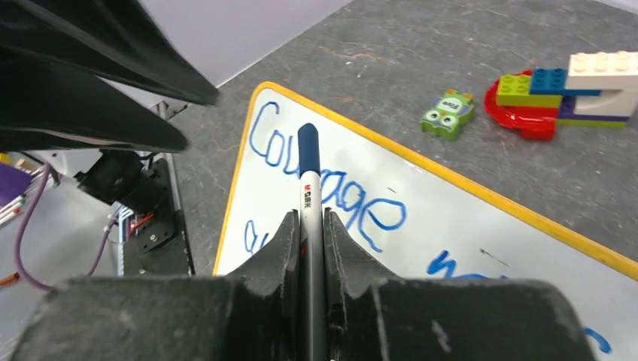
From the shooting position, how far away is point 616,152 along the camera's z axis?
13.67 inches

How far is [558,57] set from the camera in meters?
0.438

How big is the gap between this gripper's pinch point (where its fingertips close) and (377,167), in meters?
0.081

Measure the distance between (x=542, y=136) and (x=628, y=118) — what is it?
79 mm

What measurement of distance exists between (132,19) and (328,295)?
14.3 centimetres

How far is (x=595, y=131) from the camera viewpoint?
36.8 cm

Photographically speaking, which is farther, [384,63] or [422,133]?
[384,63]

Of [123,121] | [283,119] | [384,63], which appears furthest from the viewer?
[384,63]

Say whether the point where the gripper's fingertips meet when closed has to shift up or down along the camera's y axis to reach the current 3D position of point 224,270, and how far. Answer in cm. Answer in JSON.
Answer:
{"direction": "down", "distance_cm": 8.4}

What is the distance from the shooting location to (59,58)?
111 millimetres

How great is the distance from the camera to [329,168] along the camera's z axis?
0.244 meters

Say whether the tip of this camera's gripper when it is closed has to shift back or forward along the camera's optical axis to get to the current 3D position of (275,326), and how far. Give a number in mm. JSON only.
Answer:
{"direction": "back", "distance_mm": 92}

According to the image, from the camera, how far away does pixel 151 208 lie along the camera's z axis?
1.810 ft

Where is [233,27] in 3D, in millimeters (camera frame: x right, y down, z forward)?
(-189, -347, 728)

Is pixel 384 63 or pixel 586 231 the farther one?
pixel 384 63

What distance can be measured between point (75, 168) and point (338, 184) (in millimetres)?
388

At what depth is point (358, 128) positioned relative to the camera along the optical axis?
0.224 meters

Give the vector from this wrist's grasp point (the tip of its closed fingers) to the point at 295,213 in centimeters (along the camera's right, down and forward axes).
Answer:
(-0.8, -0.3, -1.1)

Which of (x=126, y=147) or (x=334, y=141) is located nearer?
(x=126, y=147)

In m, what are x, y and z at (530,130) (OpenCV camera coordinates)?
(0.248, -0.060, 0.376)

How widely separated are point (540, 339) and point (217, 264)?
0.387 meters

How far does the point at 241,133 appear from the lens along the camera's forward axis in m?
0.601

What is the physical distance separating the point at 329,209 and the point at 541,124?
0.350 meters

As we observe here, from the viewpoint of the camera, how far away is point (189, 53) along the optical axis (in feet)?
2.401

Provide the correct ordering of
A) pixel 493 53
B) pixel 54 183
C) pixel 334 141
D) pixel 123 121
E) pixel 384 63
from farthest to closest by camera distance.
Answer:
pixel 54 183
pixel 384 63
pixel 493 53
pixel 334 141
pixel 123 121

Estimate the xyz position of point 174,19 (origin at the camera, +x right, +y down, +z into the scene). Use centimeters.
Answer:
(-29.9, -33.9, 67.2)

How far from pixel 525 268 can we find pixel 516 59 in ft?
1.373
